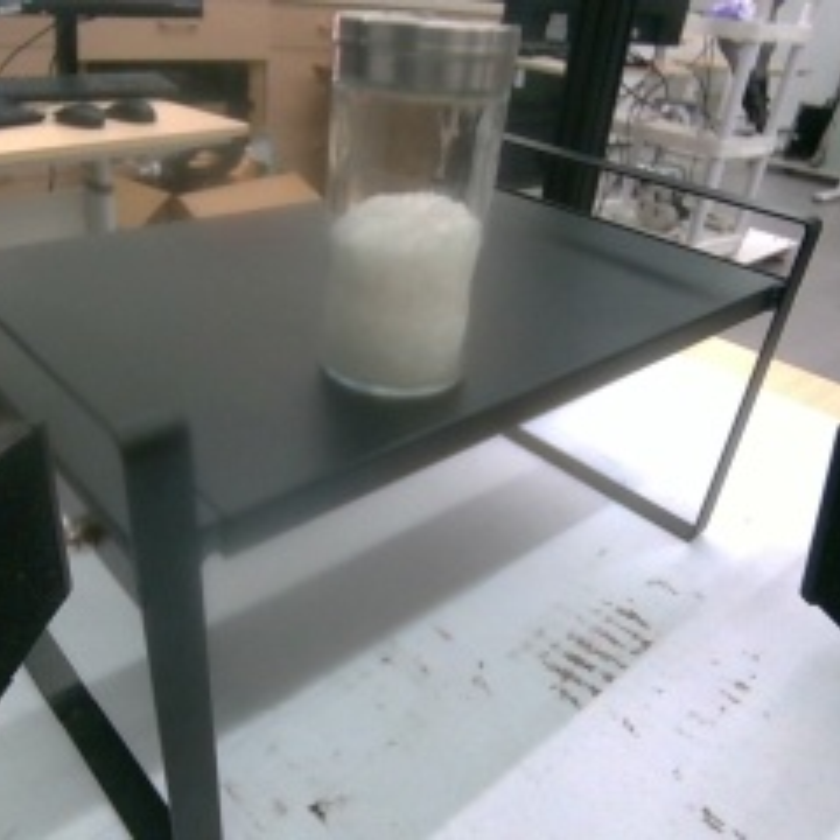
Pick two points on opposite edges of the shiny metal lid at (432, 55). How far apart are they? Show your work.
True size ≈ 4.4 cm
Edge pixels: (336, 46), (514, 64)
Apparent size = √((514 − 336)² + (64 − 46)²) = 179 px
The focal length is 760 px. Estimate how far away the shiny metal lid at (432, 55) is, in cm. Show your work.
Depth = focal length × true size / apparent size = 760 × 4.4 / 179 = 18.7 cm
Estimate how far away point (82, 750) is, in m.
0.282
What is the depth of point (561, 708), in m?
0.317
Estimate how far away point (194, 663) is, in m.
0.177
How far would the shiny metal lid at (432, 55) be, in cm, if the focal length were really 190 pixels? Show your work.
Depth = focal length × true size / apparent size = 190 × 4.4 / 179 = 4.7 cm
